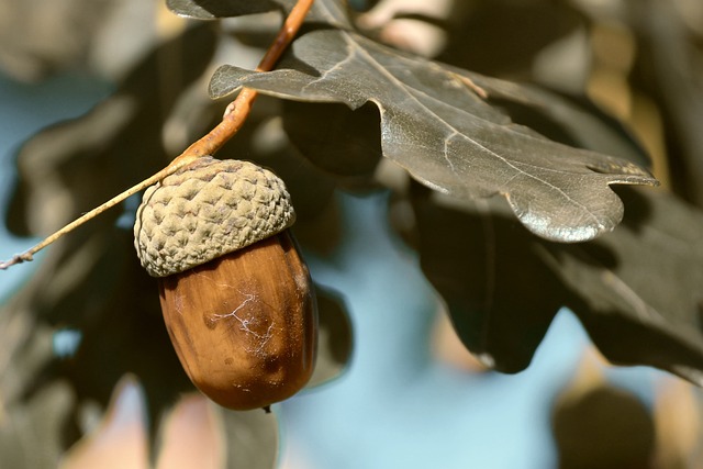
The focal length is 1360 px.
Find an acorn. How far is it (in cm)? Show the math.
Pixel: (231, 281)
Edges: (193, 163), (268, 404)
Size in pixels = √((268 − 193)² + (404 − 163)²) = 252 px
Physical size ≈ 2.8 cm
Distance = focal length × physical size ÷ size in pixels = 1360 × 2.8 ÷ 252 = 15.1 cm
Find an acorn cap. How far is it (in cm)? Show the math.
Pixel: (208, 214)
Edges: (134, 241), (285, 187)
Size in pixels = √((285 − 134)² + (241 − 187)²) = 160 px
Physical size ≈ 1.8 cm
Distance = focal length × physical size ÷ size in pixels = 1360 × 1.8 ÷ 160 = 15.3 cm
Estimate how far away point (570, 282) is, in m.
0.189
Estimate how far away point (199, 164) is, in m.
0.153
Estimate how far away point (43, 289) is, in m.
0.200
